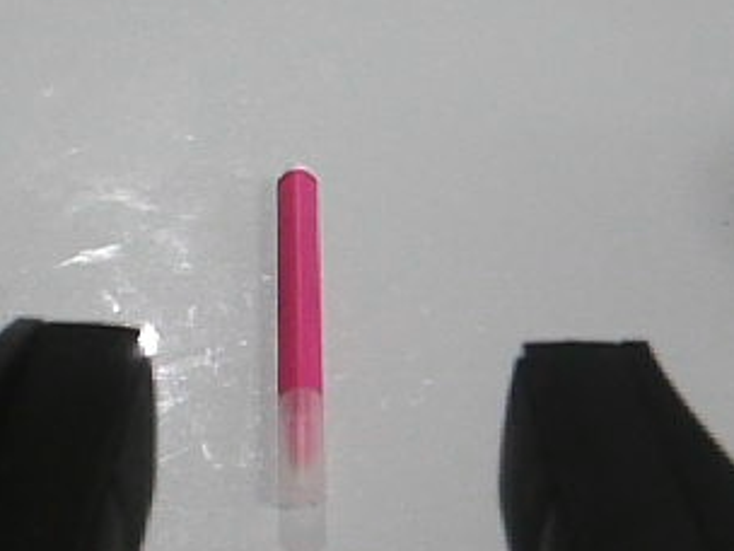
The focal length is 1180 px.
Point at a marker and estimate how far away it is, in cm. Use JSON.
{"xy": [303, 465], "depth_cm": 38.6}
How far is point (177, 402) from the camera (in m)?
0.399
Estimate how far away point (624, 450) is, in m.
0.094
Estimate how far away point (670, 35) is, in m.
0.545
